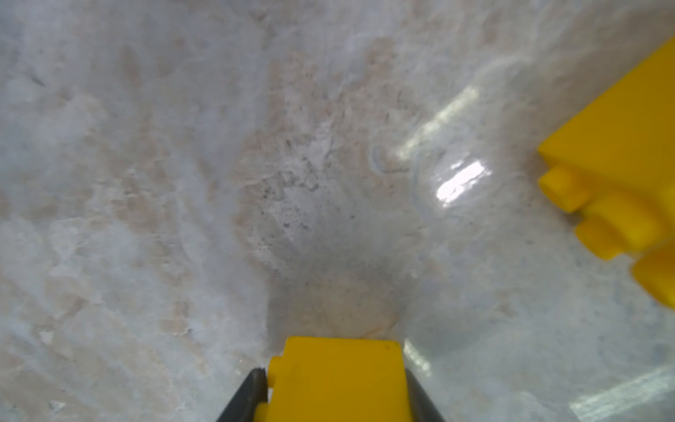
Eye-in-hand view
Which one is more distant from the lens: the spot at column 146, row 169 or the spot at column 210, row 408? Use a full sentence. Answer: Between the spot at column 146, row 169 and the spot at column 210, row 408, the more distant from the lens is the spot at column 210, row 408.
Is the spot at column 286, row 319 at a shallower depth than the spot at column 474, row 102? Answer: no
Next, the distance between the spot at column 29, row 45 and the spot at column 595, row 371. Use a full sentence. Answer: From the spot at column 29, row 45 to the spot at column 595, row 371 it is 18.3 centimetres.
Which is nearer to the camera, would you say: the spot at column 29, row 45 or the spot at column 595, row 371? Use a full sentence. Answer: In this photo, of the spot at column 29, row 45 and the spot at column 595, row 371, the one closer to the camera is the spot at column 29, row 45.
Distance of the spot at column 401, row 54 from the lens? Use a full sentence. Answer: Looking through the camera, the spot at column 401, row 54 is about 6.4 centimetres away.
